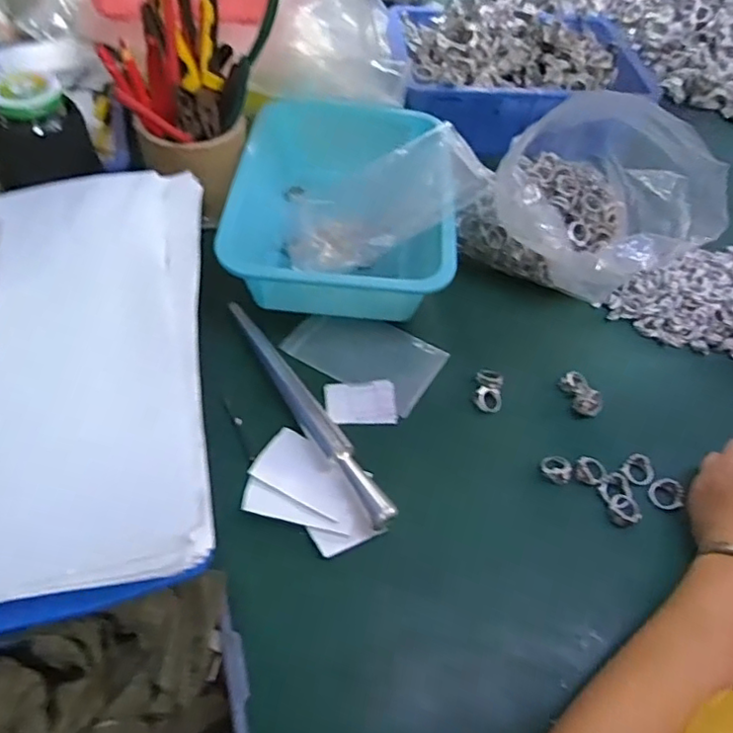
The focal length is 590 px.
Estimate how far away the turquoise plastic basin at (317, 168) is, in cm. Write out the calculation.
Edges: (213, 240), (457, 240)
Physical span ≈ 23.0 cm
Apparent span = 457 - 213 = 244 px
Distance from the camera = focal length * physical span / apparent span = 590 * 23.0 / 244 = 55.6 cm
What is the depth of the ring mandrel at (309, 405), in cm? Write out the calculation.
Edges: (229, 303), (390, 522)
Physical span ≈ 21.1 cm
Apparent span = sqrt((390 - 229)^2 + (522 - 303)^2) = 272 px
Distance from the camera = focal length * physical span / apparent span = 590 * 21.1 / 272 = 45.8 cm
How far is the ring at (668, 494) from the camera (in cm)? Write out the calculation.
Edges: (647, 493), (684, 493)
Physical span ≈ 2.8 cm
Apparent span = 684 - 647 = 37 px
Distance from the camera = focal length * physical span / apparent span = 590 * 2.8 / 37 = 44.6 cm
